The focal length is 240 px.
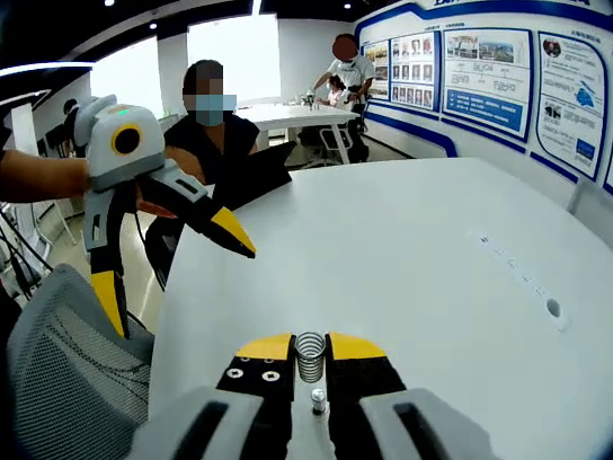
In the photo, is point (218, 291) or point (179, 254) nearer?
point (218, 291)

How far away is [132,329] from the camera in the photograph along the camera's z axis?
23.4cm

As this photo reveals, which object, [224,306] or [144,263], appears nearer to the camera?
[224,306]

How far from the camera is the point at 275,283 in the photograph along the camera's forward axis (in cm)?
34.1

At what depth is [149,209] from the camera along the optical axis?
0.768 feet

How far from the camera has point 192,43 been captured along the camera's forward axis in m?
2.95

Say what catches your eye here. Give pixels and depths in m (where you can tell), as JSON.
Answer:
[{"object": "pin", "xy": [318, 401], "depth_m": 0.152}, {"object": "spring", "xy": [309, 355]}]

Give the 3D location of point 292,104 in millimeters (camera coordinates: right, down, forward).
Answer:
(-226, -1939, 3317)

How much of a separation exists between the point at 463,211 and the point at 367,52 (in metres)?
4.19

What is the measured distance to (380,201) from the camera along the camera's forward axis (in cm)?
53.0

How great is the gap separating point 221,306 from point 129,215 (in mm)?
2786

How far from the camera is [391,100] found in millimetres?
3091

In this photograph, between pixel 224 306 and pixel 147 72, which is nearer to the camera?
pixel 224 306

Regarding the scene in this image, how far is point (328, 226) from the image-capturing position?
1.502 ft

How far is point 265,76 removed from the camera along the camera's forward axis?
3.64 metres

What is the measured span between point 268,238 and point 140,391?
1.120 feet

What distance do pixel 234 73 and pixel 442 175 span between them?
166.71 inches

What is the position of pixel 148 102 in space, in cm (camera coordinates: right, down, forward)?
(-303.3, -239.3, 329.7)
